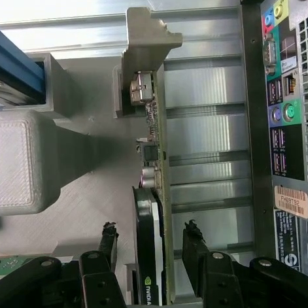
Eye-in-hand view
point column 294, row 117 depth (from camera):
6.9 inches.
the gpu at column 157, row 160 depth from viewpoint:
5.2 inches.
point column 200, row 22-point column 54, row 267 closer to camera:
Point column 54, row 267.
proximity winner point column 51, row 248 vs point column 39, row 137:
Point column 39, row 137.
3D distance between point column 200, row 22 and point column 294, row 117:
4.2 inches.
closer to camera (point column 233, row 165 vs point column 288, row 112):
Point column 288, row 112.
